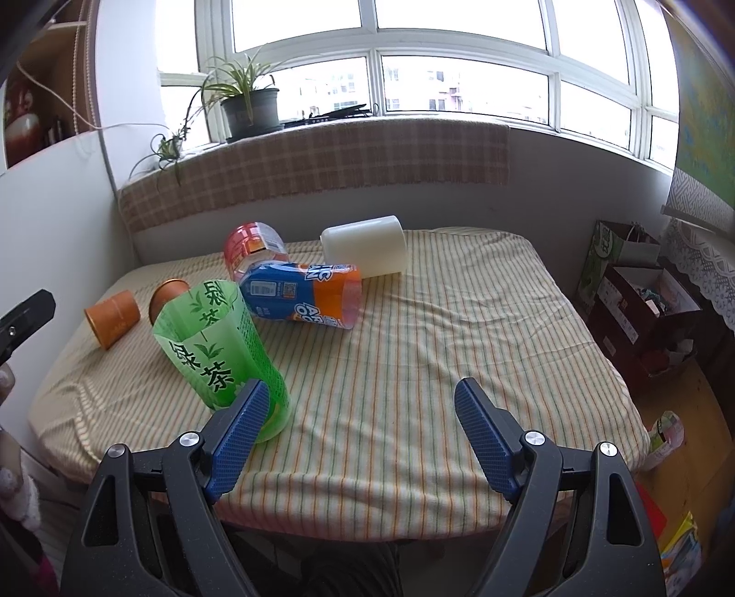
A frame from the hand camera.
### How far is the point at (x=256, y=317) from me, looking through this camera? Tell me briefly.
Close to 12.5 inches.

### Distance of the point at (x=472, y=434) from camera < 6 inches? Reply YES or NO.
YES

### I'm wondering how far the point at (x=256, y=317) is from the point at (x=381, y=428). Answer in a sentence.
The distance is about 7.8 inches.

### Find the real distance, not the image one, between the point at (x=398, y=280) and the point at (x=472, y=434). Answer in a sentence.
It's about 10.7 inches.

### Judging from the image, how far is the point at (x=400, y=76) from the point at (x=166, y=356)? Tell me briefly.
Approximately 50.9 inches.

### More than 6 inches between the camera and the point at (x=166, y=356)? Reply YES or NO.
YES

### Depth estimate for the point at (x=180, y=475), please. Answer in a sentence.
I'd estimate 2.0 inches.

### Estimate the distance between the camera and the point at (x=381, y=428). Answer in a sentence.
The camera is 7.9 inches from the point at (x=381, y=428).

